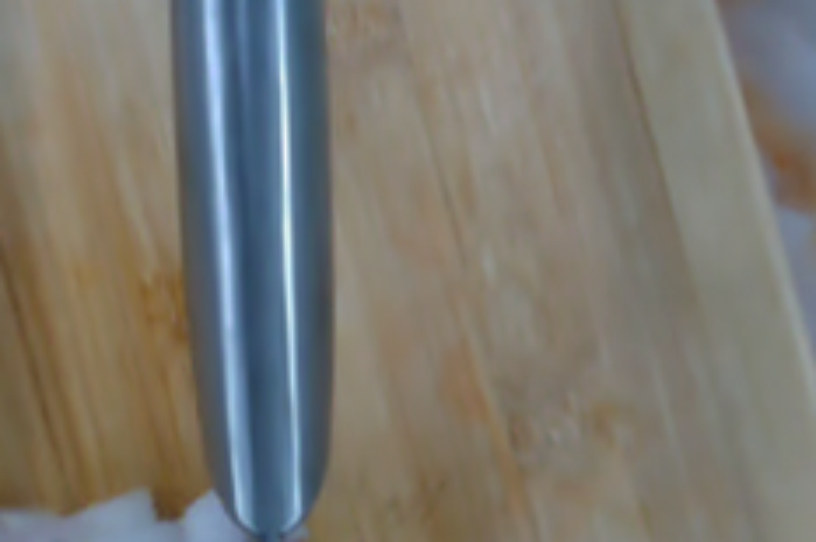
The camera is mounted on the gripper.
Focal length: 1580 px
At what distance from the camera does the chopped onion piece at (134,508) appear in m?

~0.294 m

